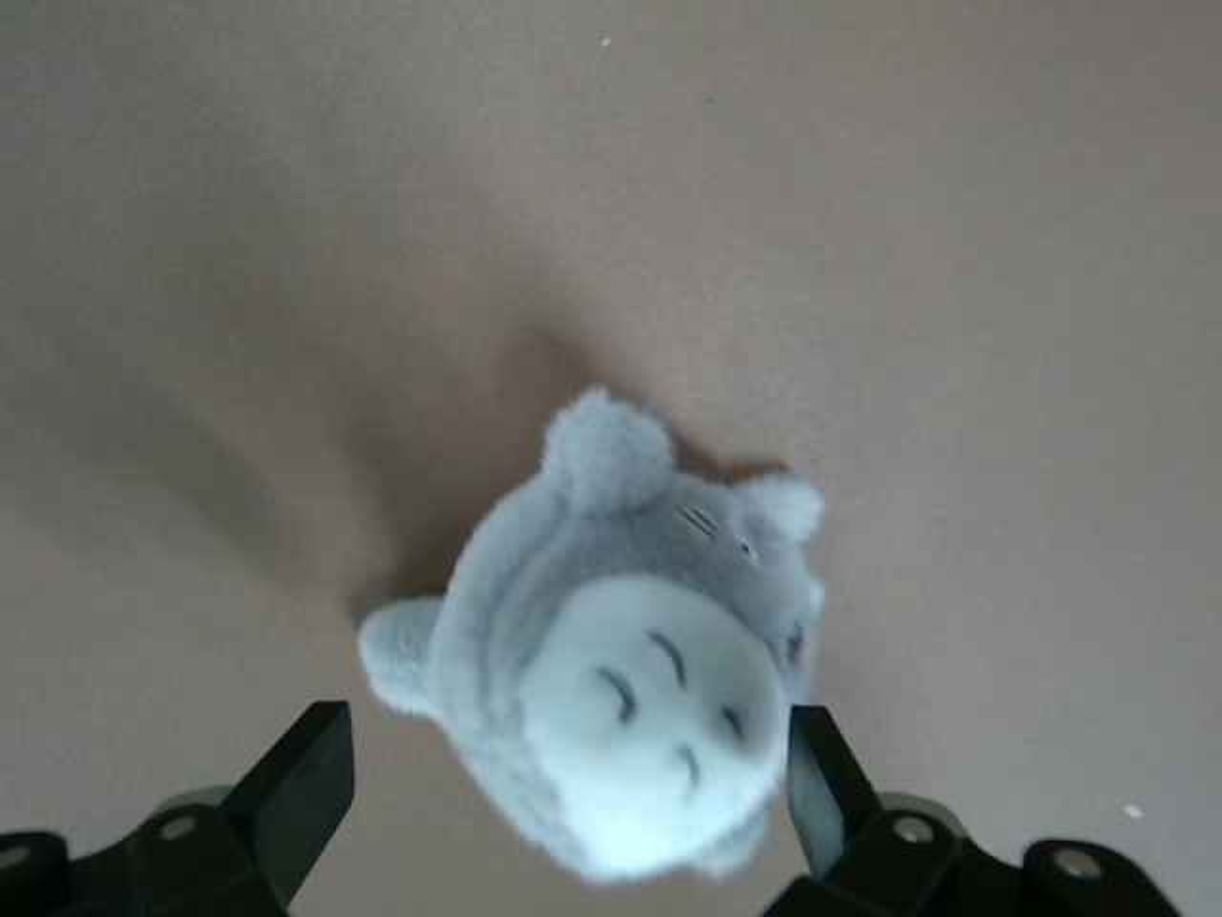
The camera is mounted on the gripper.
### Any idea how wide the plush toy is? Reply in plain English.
A gripper closing on the plush toy needs an opening of about 10.6 cm.

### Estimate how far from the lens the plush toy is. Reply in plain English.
Seen from the camera, the plush toy lies at a depth of 13.9 cm.

